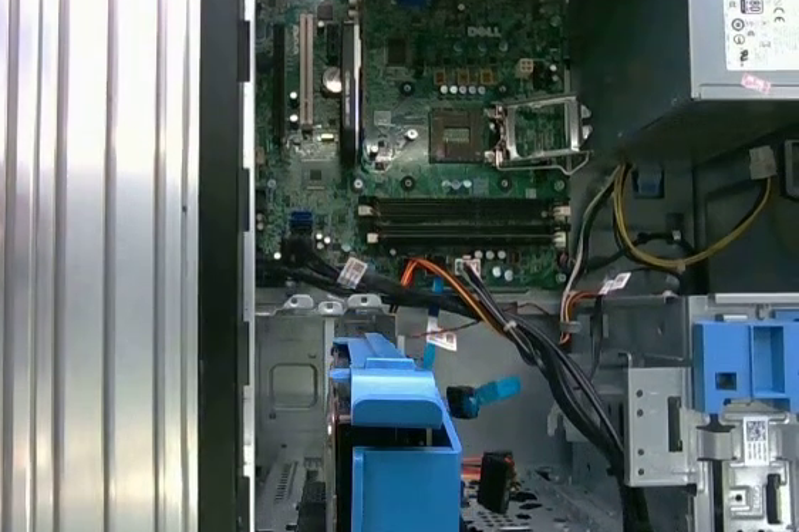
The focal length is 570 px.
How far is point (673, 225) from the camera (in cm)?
44.8
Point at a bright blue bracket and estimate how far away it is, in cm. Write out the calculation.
Location: (405, 495)
Edge pixels: (353, 466), (459, 456)
Size in the image = sqrt((459 - 353)^2 + (466 - 456)^2) = 106 px
Real size ≈ 2.0 cm
Distance = focal length * real size / size in the image = 570 * 2.0 / 106 = 10.8 cm
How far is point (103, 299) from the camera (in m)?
0.448
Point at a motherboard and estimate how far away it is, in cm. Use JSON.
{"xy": [395, 76], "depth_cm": 44.0}
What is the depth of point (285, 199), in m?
0.431
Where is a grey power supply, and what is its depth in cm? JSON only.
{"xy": [687, 36], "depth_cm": 30.1}
